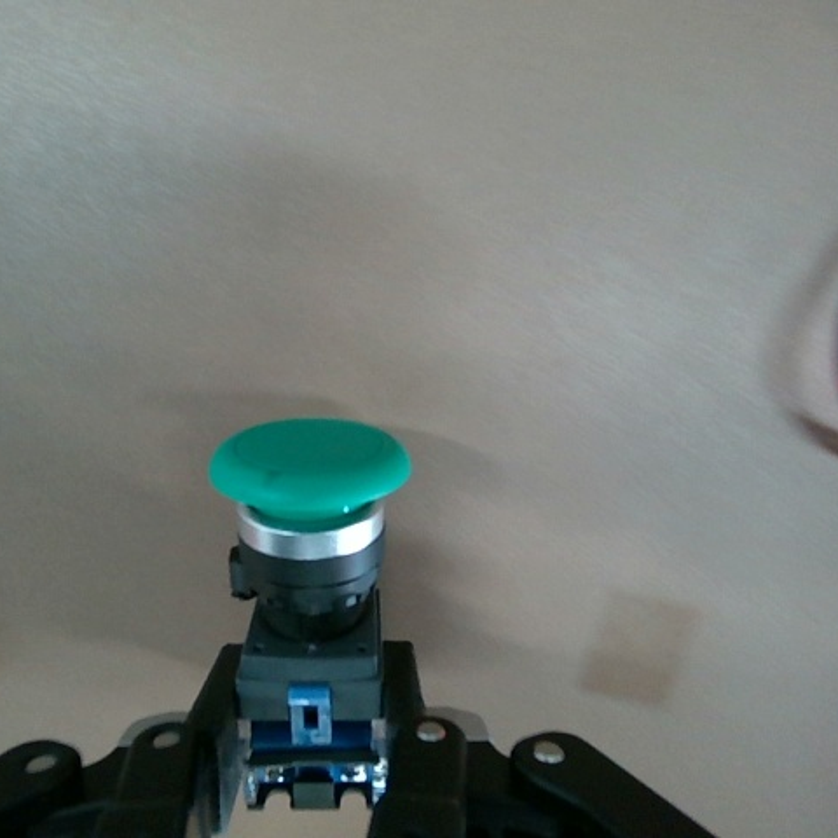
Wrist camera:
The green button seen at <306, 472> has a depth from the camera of 12.0 cm.
